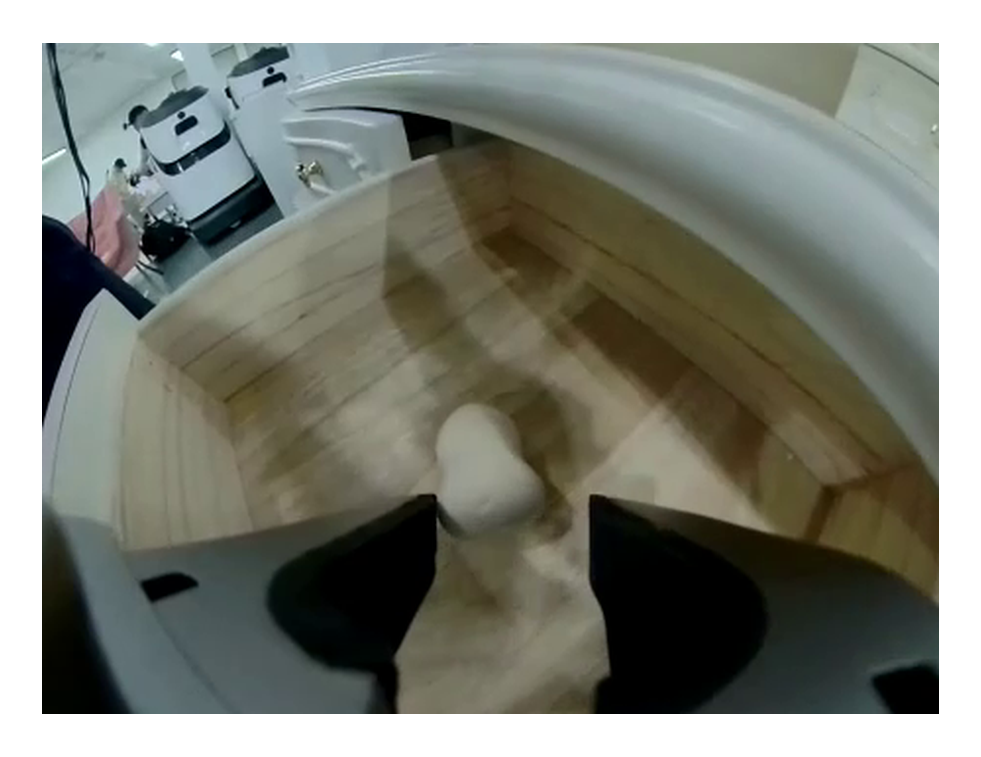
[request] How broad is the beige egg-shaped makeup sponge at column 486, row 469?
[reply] Looks like 0.031 metres.
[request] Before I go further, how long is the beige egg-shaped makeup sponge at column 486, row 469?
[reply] It comes to about 0.048 metres.
